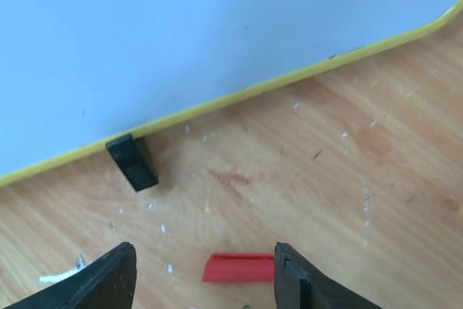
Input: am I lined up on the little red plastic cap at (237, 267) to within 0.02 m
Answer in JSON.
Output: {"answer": false}
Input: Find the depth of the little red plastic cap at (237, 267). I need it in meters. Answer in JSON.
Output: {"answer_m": 0.200}
